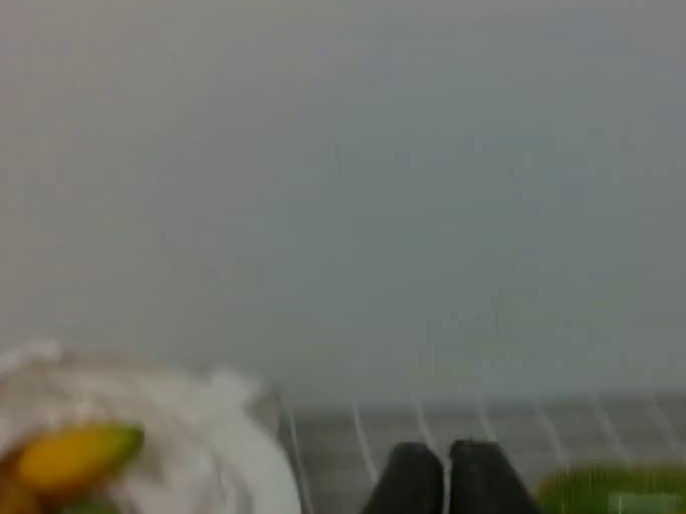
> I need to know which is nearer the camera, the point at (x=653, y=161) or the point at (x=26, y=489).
point at (x=26, y=489)
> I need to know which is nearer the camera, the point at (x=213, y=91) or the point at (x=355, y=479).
point at (x=213, y=91)
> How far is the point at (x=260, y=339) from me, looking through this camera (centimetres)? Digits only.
62.2
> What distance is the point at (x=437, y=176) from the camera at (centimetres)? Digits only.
56.5
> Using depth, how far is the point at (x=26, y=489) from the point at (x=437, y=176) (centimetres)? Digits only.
29.4
